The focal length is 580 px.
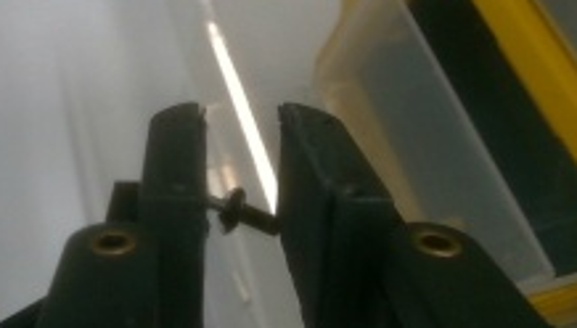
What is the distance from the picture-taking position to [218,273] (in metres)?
0.246

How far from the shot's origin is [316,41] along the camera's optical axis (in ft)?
0.779

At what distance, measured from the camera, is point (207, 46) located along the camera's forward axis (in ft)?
0.554

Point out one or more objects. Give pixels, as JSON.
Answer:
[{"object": "small dark screw", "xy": [239, 215]}]

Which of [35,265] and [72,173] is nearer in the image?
[35,265]

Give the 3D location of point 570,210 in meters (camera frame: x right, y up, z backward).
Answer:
(0.086, -0.014, -0.198)

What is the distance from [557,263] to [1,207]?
7.92 inches

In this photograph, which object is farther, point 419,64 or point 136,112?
point 136,112

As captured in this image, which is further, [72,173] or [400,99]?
[72,173]

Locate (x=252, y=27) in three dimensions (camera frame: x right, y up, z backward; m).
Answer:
(-0.013, 0.051, -0.212)

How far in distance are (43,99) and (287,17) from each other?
123 millimetres

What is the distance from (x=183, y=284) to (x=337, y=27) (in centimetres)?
17.7

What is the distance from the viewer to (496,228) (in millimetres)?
187

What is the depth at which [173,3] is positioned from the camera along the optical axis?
179 millimetres

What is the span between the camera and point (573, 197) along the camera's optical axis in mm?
198

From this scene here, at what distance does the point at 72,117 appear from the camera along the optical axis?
0.836 feet

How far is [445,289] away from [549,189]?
0.151 meters

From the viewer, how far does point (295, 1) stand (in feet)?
0.679
